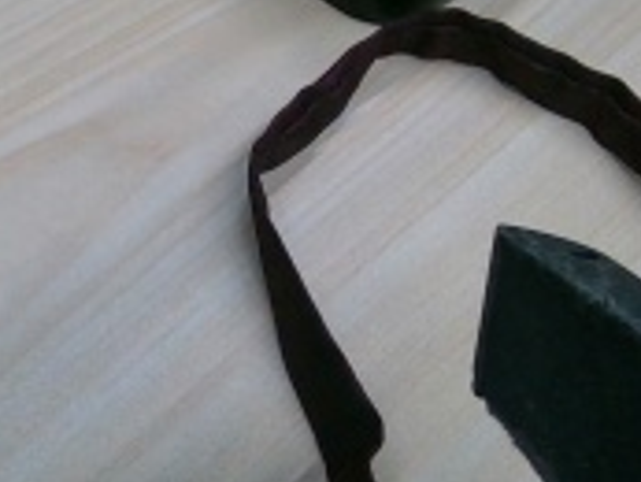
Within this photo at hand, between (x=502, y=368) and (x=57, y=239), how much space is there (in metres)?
0.099

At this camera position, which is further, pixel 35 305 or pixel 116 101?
pixel 116 101

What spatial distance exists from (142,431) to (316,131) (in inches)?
3.18

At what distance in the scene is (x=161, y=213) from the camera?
6.77 inches

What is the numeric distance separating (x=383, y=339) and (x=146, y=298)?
4.8cm

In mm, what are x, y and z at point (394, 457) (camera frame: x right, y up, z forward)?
(13, -40, 154)

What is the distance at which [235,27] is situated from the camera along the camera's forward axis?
8.03 inches

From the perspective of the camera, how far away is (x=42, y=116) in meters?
0.180

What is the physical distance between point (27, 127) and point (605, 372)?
13.8 centimetres

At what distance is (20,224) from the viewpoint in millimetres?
164

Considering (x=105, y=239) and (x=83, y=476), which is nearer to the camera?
(x=83, y=476)

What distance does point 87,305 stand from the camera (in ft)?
0.516

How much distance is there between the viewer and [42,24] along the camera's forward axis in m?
0.195

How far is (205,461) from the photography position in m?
0.146

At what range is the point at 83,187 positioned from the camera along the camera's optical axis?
17.2cm

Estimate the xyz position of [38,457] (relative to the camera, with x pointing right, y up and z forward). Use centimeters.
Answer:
(-5.1, -4.0, 14.0)

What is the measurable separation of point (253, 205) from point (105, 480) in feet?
0.209

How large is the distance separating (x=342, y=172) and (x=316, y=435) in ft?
0.203

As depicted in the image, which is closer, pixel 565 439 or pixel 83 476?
pixel 565 439

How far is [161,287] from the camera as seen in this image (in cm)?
16.2

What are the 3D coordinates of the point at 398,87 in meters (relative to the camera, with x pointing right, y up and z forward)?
(0.018, 0.037, 0.202)

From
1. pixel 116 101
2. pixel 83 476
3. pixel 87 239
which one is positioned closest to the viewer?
pixel 83 476

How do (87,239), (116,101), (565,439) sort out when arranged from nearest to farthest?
(565,439) → (87,239) → (116,101)
